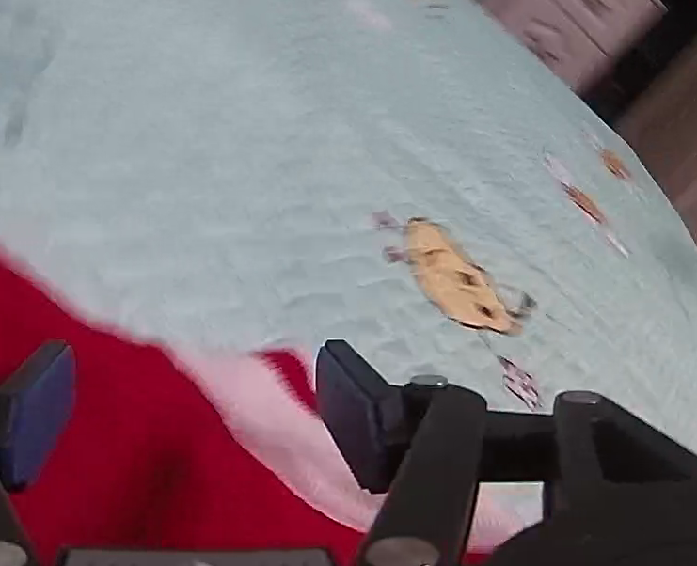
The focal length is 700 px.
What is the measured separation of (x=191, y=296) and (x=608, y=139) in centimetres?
110.8

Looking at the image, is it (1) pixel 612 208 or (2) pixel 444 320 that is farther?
(1) pixel 612 208

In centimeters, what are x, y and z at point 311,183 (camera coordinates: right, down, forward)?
(-1.8, -4.9, 34.6)

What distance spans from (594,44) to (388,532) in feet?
7.44

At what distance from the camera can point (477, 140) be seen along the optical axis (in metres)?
0.59

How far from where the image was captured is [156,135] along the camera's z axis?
278 mm

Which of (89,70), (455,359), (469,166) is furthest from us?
(469,166)

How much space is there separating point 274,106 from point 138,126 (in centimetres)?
11.3

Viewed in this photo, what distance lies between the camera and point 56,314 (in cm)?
17.4

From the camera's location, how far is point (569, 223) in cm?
64.9

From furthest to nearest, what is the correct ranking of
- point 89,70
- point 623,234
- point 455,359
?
point 623,234 > point 455,359 > point 89,70

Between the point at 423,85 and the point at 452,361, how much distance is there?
1.051 feet

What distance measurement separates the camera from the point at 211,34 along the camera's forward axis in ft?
1.22

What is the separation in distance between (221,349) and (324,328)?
0.06 metres

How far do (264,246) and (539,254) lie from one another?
12.22 inches

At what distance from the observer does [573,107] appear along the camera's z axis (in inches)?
43.48

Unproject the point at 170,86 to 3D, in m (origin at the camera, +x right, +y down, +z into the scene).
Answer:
(-0.081, -0.091, 0.307)

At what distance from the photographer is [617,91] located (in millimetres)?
3364

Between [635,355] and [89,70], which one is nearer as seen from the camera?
[89,70]

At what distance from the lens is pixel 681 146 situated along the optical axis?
98.52 inches

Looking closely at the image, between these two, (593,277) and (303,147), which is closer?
(303,147)

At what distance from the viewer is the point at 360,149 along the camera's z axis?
411 millimetres

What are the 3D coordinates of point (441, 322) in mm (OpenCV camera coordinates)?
(48, 20, 358)
